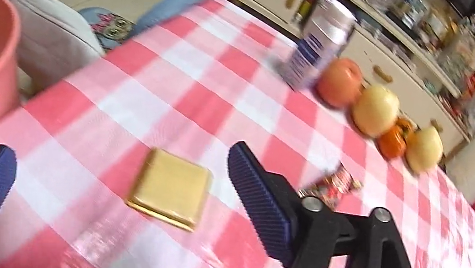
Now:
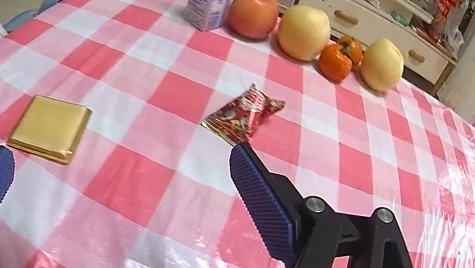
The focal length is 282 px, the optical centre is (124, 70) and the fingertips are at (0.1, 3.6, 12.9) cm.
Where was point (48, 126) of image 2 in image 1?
[175, 189]
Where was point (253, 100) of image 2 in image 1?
[341, 179]
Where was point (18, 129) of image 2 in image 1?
[142, 189]
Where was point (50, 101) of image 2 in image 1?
[172, 158]
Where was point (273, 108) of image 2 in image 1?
[353, 188]
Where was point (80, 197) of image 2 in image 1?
[202, 265]
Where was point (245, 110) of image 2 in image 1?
[335, 188]
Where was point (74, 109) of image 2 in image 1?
[197, 172]
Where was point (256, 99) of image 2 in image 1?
[343, 179]
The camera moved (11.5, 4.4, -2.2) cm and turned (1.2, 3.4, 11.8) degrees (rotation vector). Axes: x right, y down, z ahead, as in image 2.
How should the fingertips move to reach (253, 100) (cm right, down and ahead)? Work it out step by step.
Match in image 1: (341, 179)
Lens distortion: too large to triangulate
Depth ≈ 24.6 cm
Right of the camera ≈ 12.2 cm
Down from the camera ≈ 2.8 cm
Offset = (right, down, depth) − fingertips = (12.2, 2.8, 24.6) − (0.1, 3.6, 12.9) = (12.1, -0.8, 11.7) cm
If I closed now, would that point be between the fingertips? no
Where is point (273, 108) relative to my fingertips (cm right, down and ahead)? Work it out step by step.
Match in image 1: (353, 188)
Lens distortion: too large to triangulate
Depth ≈ 24.7 cm
Right of the camera ≈ 14.6 cm
Down from the camera ≈ 3.7 cm
Offset = (right, down, depth) − fingertips = (14.6, 3.7, 24.7) − (0.1, 3.6, 12.9) = (14.5, 0.1, 11.8) cm
If I closed now, would that point be between the fingertips? no
